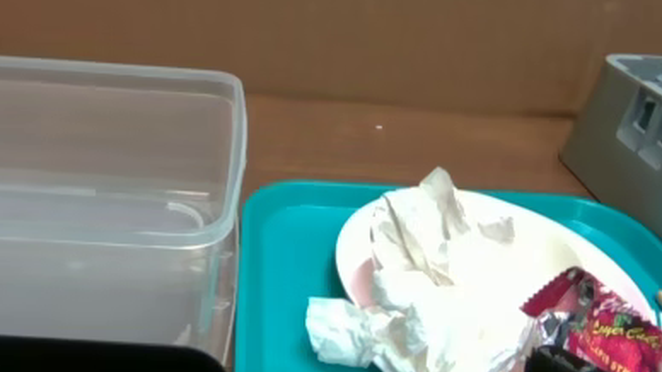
Of the white napkin at pixel (447, 337) and the round pale plate at pixel (557, 248), the object located closer to the end-effector's fingertips is the white napkin.
The red snack wrapper at pixel (613, 338) sits, compared with the white napkin at pixel (447, 337), to the right in the photo.
Pushing the red snack wrapper at pixel (613, 338) to the round pale plate at pixel (557, 248) moves it, in depth from the camera, farther
In image terms, the vertical direction the red snack wrapper at pixel (613, 338) must move to reach the round pale plate at pixel (557, 248) is up.
